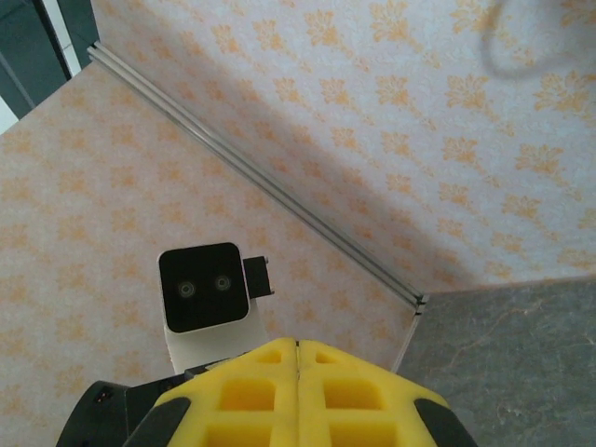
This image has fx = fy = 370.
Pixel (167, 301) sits 6.8 inches from the camera.
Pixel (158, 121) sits 32.1 inches from the camera.
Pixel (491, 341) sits 24.3 inches from the camera.
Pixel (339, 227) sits 34.5 inches from the camera.
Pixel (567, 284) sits 22.2 inches from the camera.
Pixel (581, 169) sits 16.7 inches from the camera.
